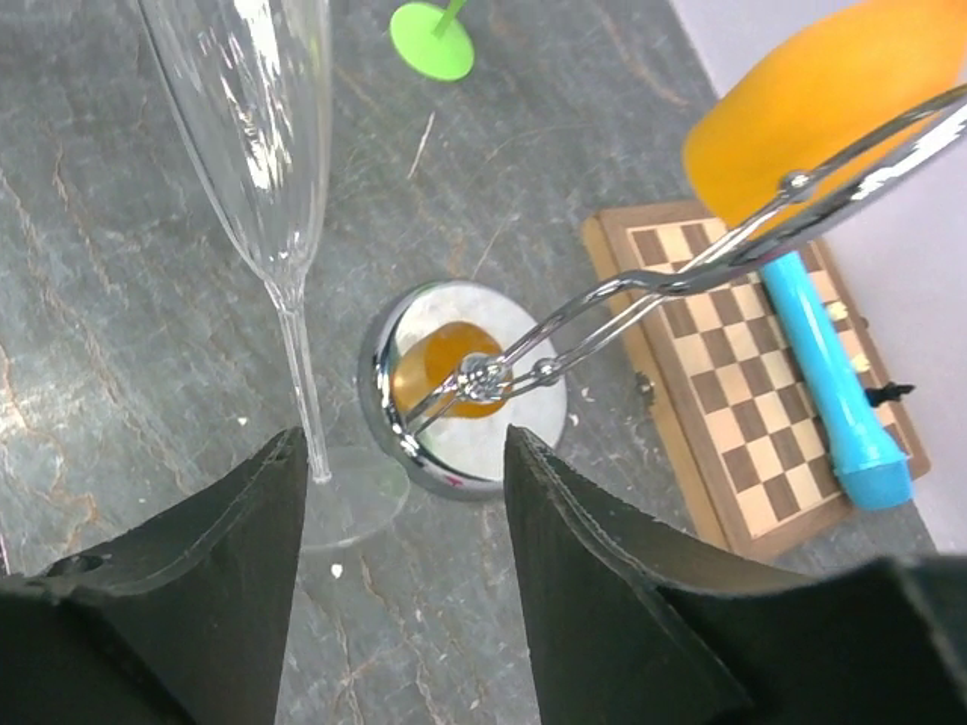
Q: Would the chessboard near <732, 408> remain out ahead of the end effector after it moves 9 cm forward?
A: yes
Q: Side of the chessboard near <732, 408> with respect to the end effector: left or right?
A: right
